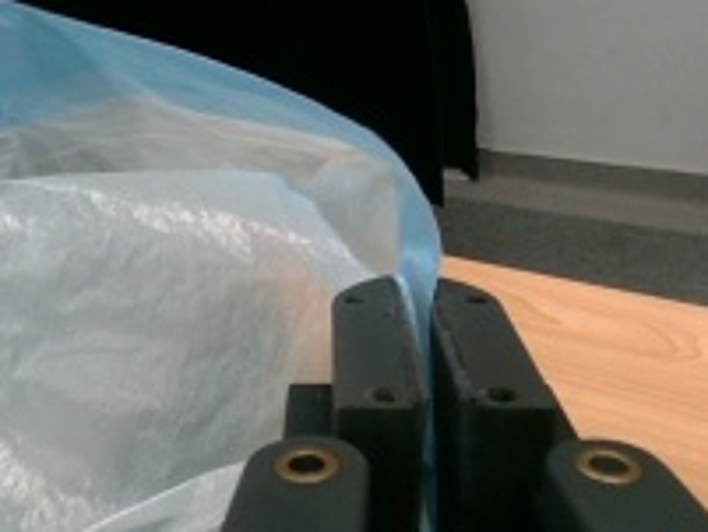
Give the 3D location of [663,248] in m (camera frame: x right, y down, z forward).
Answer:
(0.663, -0.037, 1.646)

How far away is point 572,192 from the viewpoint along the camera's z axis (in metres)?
1.940

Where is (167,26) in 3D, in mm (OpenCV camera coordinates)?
(-337, -432, 1394)

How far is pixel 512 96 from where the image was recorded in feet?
6.303

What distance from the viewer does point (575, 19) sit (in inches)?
68.02

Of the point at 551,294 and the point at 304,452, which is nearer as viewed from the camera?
the point at 304,452

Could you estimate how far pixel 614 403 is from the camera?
400 mm

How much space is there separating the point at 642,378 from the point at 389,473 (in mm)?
372

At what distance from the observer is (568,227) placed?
180.0cm

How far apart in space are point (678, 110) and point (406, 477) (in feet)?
5.926

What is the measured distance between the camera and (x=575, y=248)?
5.622ft

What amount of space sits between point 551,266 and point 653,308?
1.230 meters

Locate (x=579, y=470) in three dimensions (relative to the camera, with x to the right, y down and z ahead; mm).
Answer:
(20, 18, 67)

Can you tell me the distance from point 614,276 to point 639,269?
0.057 metres

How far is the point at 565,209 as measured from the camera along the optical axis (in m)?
1.867

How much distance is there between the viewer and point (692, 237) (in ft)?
5.453

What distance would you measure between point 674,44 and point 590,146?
30.8 cm

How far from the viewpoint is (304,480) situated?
65 mm

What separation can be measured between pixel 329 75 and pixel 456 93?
0.458 m
